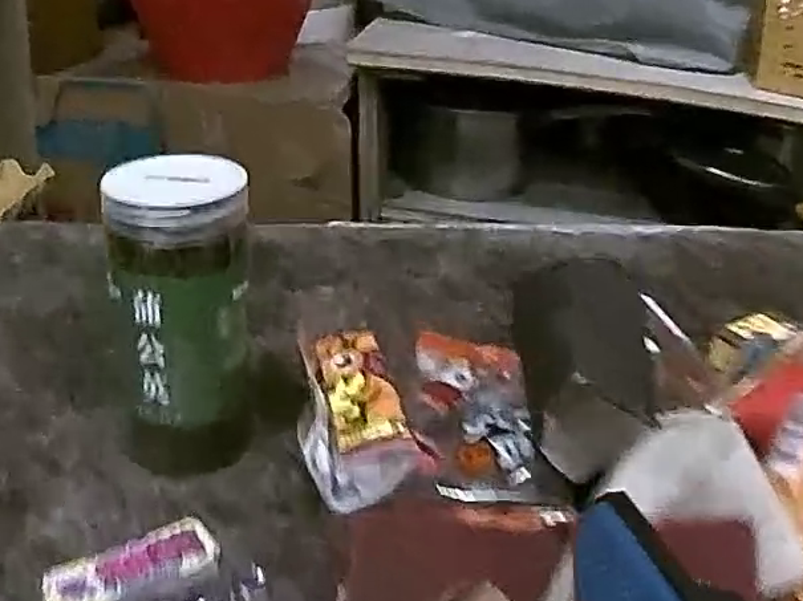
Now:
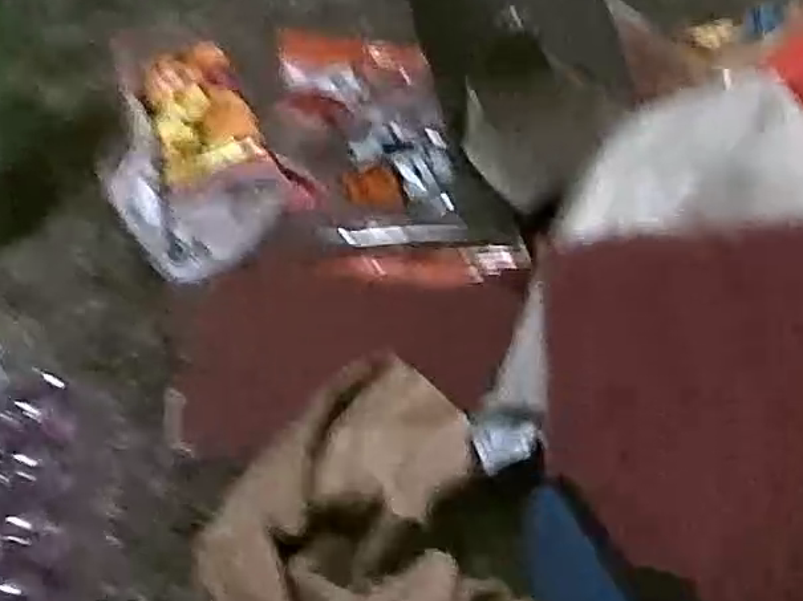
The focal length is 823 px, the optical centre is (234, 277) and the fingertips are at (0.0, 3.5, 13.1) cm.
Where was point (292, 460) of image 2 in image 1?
out of view
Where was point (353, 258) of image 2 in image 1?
[460, 507]
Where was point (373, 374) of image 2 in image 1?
[472, 588]
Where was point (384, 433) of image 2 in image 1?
out of view
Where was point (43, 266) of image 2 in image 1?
[240, 490]
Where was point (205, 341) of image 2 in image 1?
[359, 556]
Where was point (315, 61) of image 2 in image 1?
[442, 355]
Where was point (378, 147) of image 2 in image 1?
[483, 429]
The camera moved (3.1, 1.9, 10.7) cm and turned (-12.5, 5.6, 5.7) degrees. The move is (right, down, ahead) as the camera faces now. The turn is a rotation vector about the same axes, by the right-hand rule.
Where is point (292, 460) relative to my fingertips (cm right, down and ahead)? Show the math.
In image 1: out of view, so can't triangulate
Depth ≈ 13.7 cm
Right of the camera = (x - centre x) * depth / focal length = (292 - 234) * 13.7 / 823 = 1.0 cm
Down from the camera = (y - centre y) * depth / focal length = (460 - 277) * 13.7 / 823 = 3.0 cm
Offset = (right, down, depth) - fingertips = (1.0, 3.0, 13.7) - (0.0, 3.5, 13.1) = (1.0, -0.5, 0.6) cm
Between the fingers? maybe
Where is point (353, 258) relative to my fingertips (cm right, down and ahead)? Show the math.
In image 1: (460, 507)
Lens distortion: too large to triangulate
Depth ≈ 21.8 cm
Right of the camera = (x - centre x) * depth / focal length = (353 - 234) * 21.8 / 823 = 3.2 cm
Down from the camera = (y - centre y) * depth / focal length = (258 - 277) * 21.8 / 823 = -0.5 cm
Offset = (right, down, depth) - fingertips = (3.2, -0.5, 21.8) - (0.0, 3.5, 13.1) = (3.2, -4.0, 8.7) cm
Between the fingers? no
